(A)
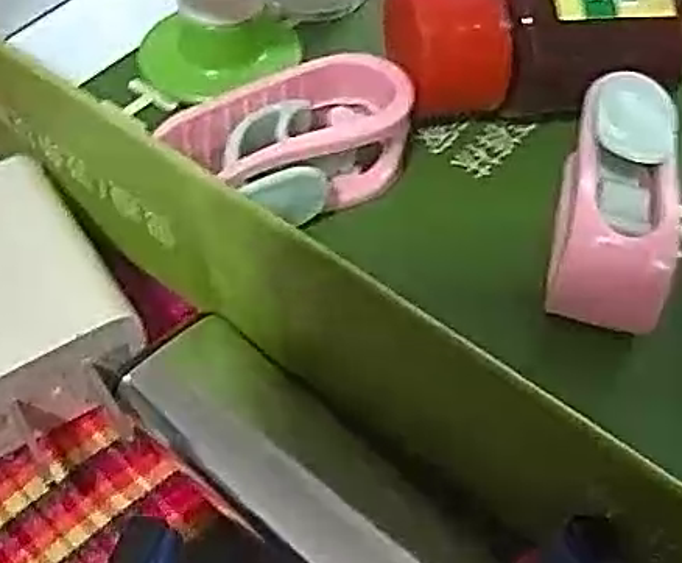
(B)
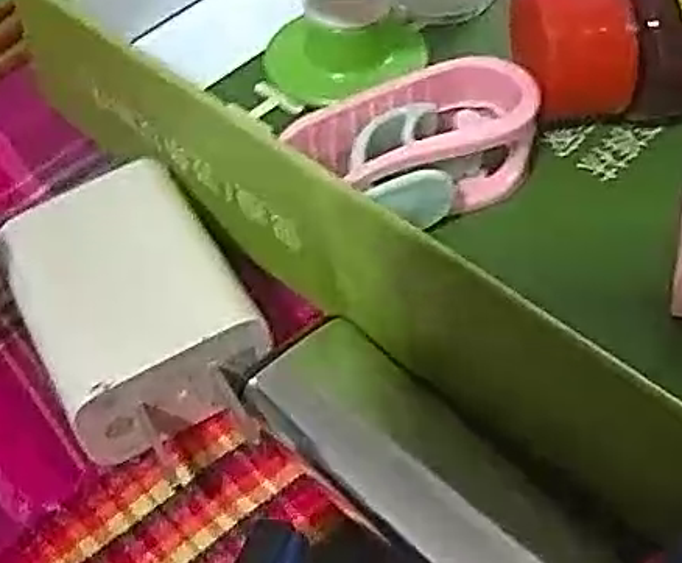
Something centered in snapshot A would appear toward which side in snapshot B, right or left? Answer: right
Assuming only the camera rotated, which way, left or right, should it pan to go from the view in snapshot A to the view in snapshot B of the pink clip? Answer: left
